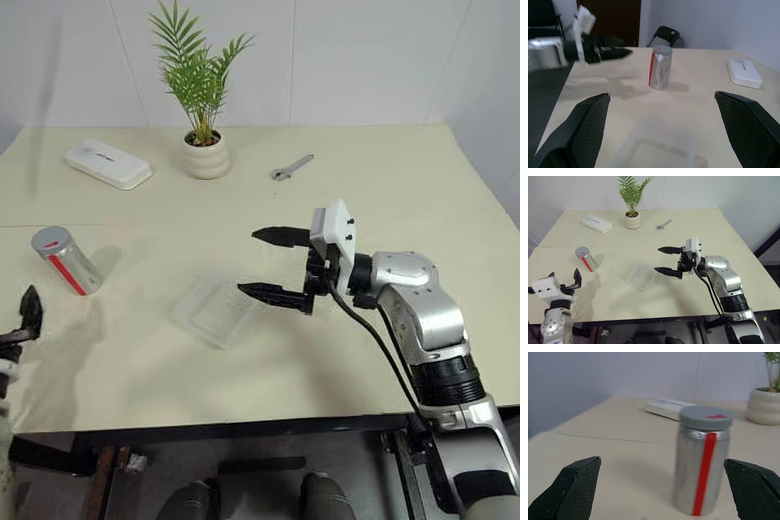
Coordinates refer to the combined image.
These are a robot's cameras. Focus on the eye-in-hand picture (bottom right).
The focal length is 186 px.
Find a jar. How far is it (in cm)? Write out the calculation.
Location: (700, 474)
Edges: (691, 514), (707, 406)
Size in pixels = sqrt((707 - 691)**2 + (514 - 406)**2) = 109 px
Actual size ~ 12.3 cm
Depth = focal length * actual size / size in pixels = 186 * 12.3 / 109 = 21.0 cm
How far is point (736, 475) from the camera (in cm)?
9.1
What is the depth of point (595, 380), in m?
0.82
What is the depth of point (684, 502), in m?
0.21
